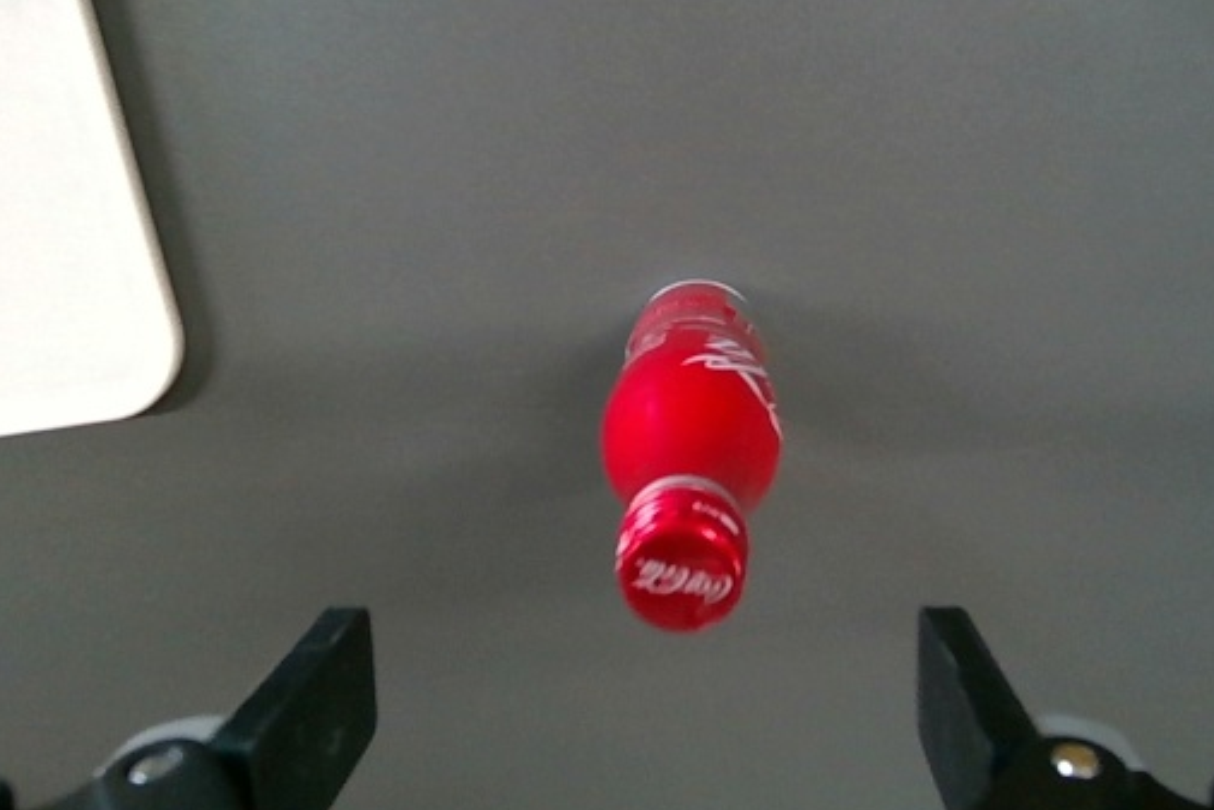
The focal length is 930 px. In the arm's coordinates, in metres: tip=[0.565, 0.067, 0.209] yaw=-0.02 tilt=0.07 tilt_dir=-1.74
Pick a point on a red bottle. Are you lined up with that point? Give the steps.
Red bottle: pixel (691, 424)
Going straight down, the gripper lands at: (644, 562)
Error right in the image ≈ 0.009 m
Error up in the image ≈ 0.015 m
Image right, in the arm's axes = (cos(yaw), sin(yaw)) = (cos(-0.02), sin(-0.02)) = (1.000, -0.020)
Image up, in the arm's axes = (-sin(yaw), cos(yaw)) = (0.020, 1.000)
Move = error right × image right + error up × image up = 0.009 × (1.000, -0.020) + 0.015 × (0.020, 1.000) = (0.009, 0.015) m
Target = tip + move = (0.565, 0.067) + (0.009, 0.015) = (0.574, 0.082) m
Distance to move = √(0.009² + 0.015²) = 0.017 m
Lined up (within 0.02 m)? 0.017 < 0.02, so yes
